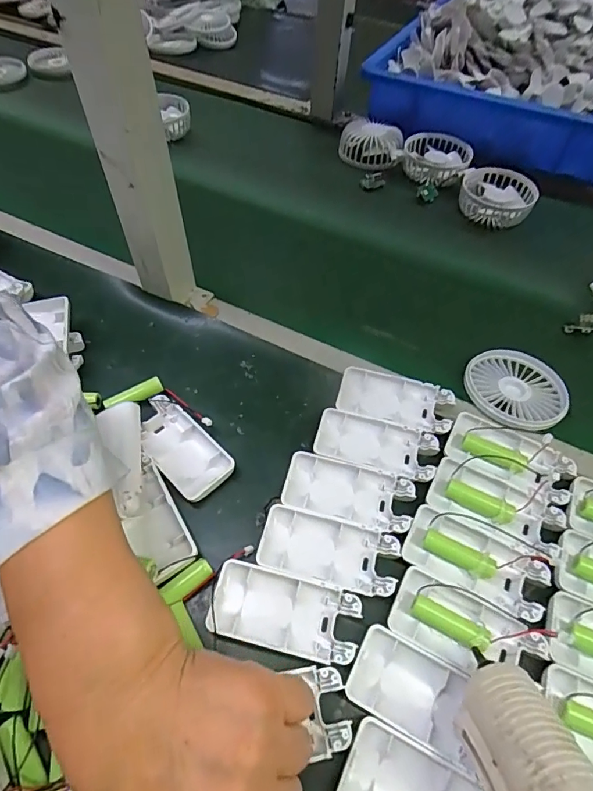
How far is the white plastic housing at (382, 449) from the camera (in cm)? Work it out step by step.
Endpoints: (315, 435), (435, 468)
Physical size: about 10.1 cm
Apparent size = sqrt((435 - 315)^2 + (468 - 435)^2) = 124 px
Focal length: about 460 px
Distance from the camera = focal length * physical size / apparent size = 460 * 10.1 / 124 = 37.5 cm
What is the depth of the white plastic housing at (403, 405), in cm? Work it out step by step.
Endpoints: (338, 393), (452, 422)
Physical size: about 10.1 cm
Apparent size = sqrt((452 - 338)^2 + (422 - 393)^2) = 118 px
Distance from the camera = focal length * physical size / apparent size = 460 * 10.1 / 118 = 39.4 cm
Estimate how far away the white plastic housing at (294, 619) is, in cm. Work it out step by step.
Endpoints: (210, 603), (357, 646)
Physical size: about 10.0 cm
Apparent size = sqrt((357 - 210)^2 + (646 - 603)^2) = 153 px
Distance from the camera = focal length * physical size / apparent size = 460 * 10.0 / 153 = 30.1 cm
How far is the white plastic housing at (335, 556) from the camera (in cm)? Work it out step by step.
Endpoints: (259, 543), (397, 582)
Physical size: about 10.1 cm
Apparent size = sqrt((397 - 259)^2 + (582 - 543)^2) = 143 px
Distance from the camera = focal length * physical size / apparent size = 460 * 10.1 / 143 = 32.5 cm
